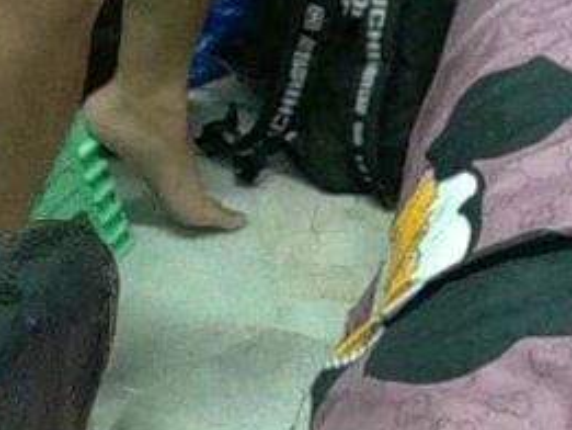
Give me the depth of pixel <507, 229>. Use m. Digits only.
0.366

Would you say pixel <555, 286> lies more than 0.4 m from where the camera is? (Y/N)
N

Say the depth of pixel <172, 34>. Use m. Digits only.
0.894

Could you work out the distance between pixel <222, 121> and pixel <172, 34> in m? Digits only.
0.328

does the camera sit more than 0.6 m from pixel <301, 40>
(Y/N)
Y

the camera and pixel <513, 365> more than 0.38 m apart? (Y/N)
N

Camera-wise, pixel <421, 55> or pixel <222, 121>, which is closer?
pixel <421, 55>

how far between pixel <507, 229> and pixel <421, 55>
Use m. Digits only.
0.690

